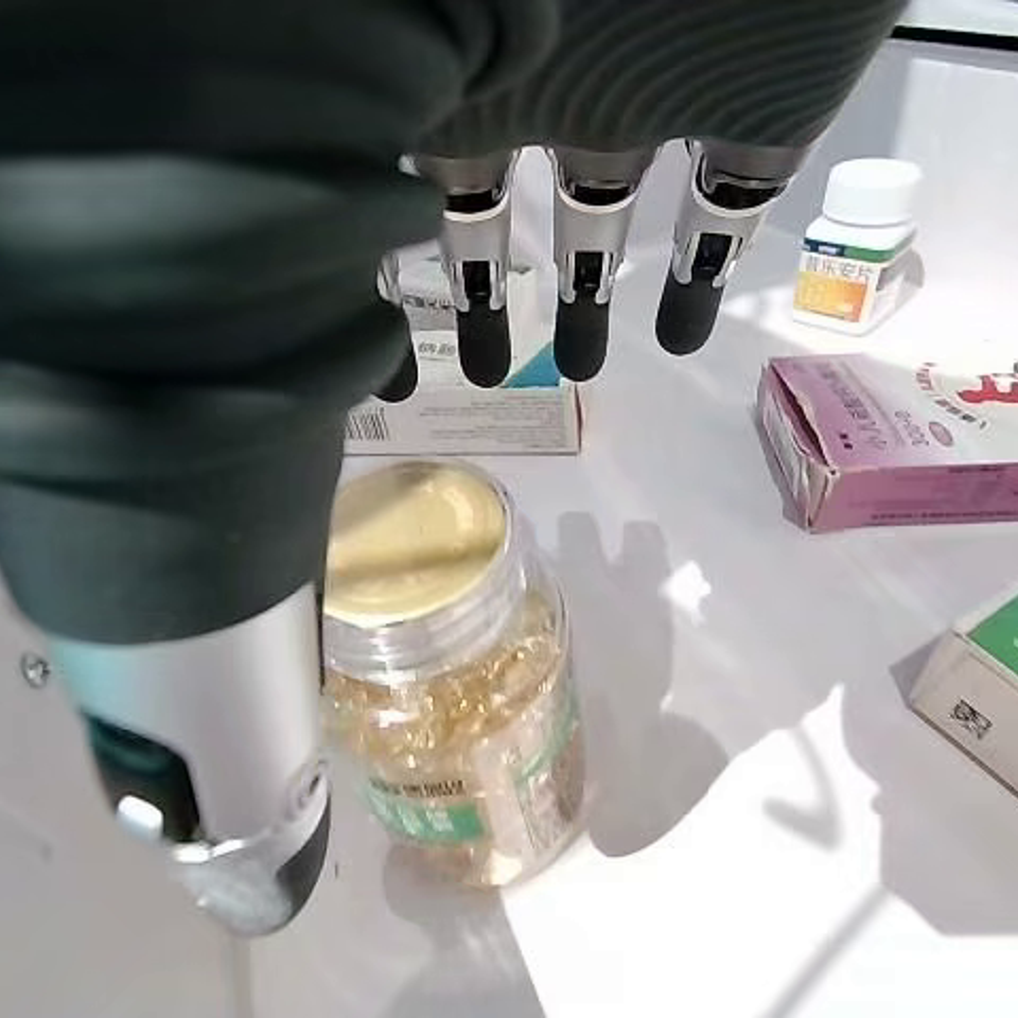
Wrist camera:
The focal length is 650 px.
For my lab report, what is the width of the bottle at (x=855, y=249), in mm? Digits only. 47
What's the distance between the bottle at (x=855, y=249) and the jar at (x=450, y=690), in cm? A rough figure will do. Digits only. 29
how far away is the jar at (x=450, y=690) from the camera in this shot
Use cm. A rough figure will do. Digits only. 11
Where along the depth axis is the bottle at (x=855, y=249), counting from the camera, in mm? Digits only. 306
